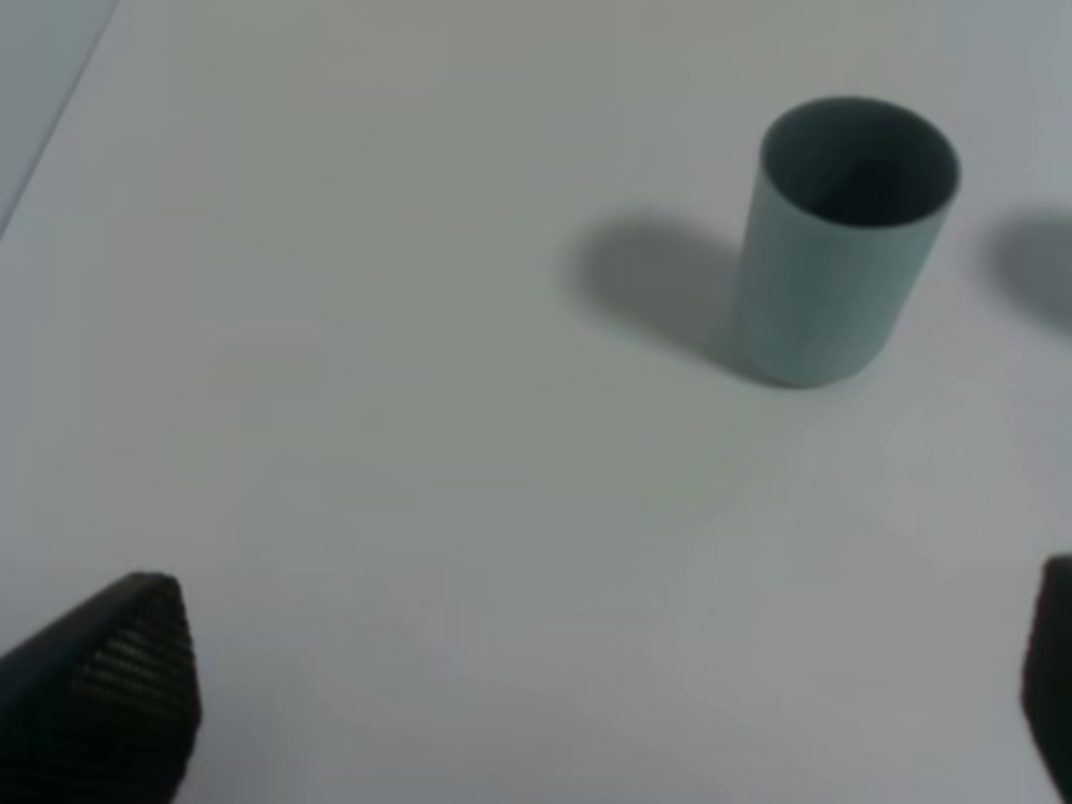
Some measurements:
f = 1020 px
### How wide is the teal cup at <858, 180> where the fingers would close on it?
I'd put it at 2.5 in.

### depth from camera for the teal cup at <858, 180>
Somewhere near 15.3 in.

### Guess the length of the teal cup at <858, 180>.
It measures roughly 4.4 in.

